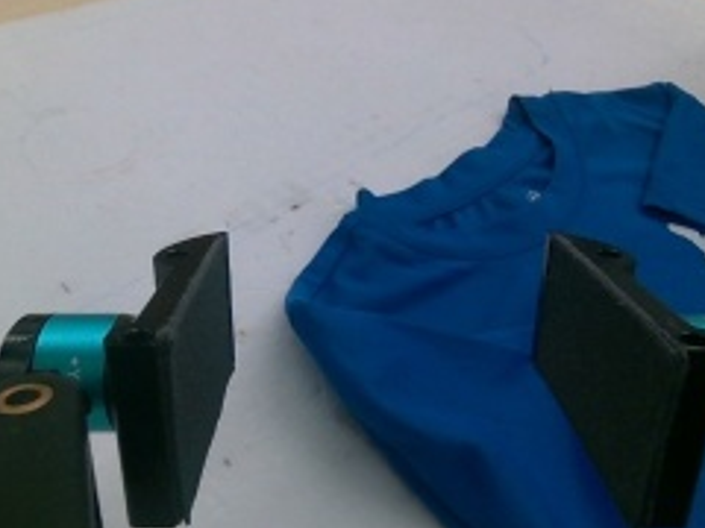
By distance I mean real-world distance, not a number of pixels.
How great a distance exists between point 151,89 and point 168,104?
0.016 meters

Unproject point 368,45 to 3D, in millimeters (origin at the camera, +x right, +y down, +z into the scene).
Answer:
(9, -128, 376)

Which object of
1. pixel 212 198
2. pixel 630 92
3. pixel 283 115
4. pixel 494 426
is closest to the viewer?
pixel 494 426

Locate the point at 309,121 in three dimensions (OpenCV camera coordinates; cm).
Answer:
(-2.1, -6.9, 31.1)

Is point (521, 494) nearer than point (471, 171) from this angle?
Yes

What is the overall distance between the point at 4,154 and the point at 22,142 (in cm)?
1.1

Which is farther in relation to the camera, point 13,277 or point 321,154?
point 321,154

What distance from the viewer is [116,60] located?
32.8 centimetres

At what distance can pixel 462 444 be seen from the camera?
0.565 feet

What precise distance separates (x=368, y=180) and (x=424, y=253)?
0.055 metres

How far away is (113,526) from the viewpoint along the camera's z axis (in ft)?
0.544

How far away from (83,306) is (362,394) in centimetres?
10.3

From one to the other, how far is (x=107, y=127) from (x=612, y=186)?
23.5 cm

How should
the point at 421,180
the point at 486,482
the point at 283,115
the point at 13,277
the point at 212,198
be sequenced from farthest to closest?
the point at 283,115 > the point at 421,180 > the point at 212,198 > the point at 13,277 > the point at 486,482

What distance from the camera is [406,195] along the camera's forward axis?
0.278 metres

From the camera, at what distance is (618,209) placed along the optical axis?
290 millimetres

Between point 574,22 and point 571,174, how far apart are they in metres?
0.190

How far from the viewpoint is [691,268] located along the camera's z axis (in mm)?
270

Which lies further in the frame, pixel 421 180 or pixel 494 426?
pixel 421 180

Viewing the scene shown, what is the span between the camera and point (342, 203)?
272 millimetres

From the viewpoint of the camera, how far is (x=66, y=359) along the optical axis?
0.079 metres

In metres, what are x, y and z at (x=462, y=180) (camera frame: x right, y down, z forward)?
(0.049, -0.037, 0.288)

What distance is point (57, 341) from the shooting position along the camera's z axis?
8.0 cm
